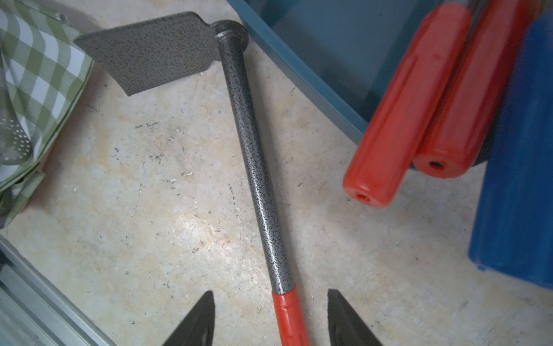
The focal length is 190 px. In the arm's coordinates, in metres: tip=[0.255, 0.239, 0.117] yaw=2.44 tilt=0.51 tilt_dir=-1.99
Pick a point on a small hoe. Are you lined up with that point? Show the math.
Small hoe: at (257, 179)
Going straight down, the gripper lands at: (289, 239)
Gap right in the image ≈ -0.027 m
Gap up in the image ≈ 0.056 m
Image right, in the arm's axes = (cos(yaw), sin(yaw)) = (cos(2.44), sin(2.44)) = (-0.764, 0.645)
Image up, in the arm's axes = (-sin(yaw), cos(yaw)) = (-0.645, -0.764)
Move = gap right * image right + gap up * image up = -0.027 * (-0.764, 0.645) + 0.056 * (-0.645, -0.764) = (-0.015, -0.060) m
Goal = tip + move = (0.255, 0.239) + (-0.015, -0.060) = (0.240, 0.179) m
Distance to move = sqrt((-0.015)^2 + (-0.060)^2) = 0.062 m
Lined up (within 0.02 m)? 0.062 >= 0.02, so no
